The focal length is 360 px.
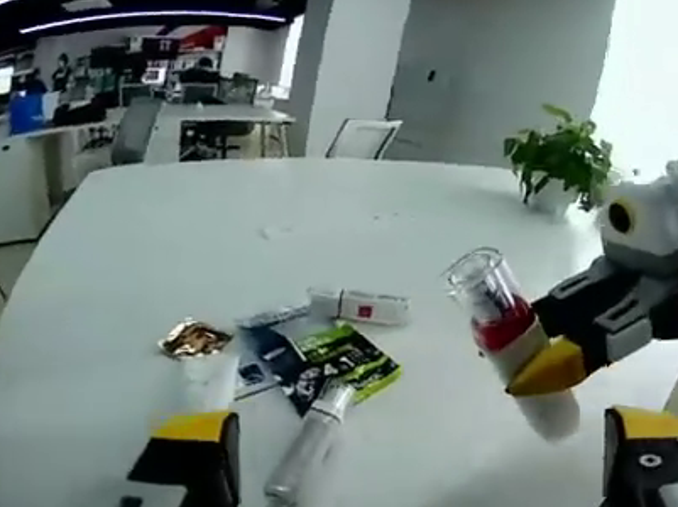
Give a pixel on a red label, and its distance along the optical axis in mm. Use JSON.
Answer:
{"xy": [362, 308], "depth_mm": 414}

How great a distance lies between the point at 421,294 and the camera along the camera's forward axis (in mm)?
491

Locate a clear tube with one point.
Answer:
[310, 443]

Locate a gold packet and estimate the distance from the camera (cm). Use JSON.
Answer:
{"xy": [193, 340], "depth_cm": 35.9}

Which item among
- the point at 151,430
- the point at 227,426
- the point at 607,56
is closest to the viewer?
the point at 227,426

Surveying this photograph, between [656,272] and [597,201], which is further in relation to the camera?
[597,201]

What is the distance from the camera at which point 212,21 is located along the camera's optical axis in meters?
5.007

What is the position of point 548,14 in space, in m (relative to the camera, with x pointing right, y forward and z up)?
(1.586, 2.071, 2.019)

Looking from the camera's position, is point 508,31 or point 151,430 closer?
point 151,430

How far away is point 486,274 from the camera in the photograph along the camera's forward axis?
0.193 meters

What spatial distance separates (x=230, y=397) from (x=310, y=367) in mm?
89

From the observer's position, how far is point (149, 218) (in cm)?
63.4

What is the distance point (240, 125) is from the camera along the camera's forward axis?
3.180 metres

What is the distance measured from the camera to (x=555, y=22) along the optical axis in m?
2.044

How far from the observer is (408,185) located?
1.056 meters

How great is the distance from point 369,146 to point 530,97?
1.816m

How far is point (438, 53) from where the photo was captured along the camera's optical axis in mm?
3201

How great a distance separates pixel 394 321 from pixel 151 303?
30.9 centimetres

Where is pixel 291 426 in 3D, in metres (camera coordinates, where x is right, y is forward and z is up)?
(-0.047, 0.280, -0.146)

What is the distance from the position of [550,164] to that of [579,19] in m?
2.187
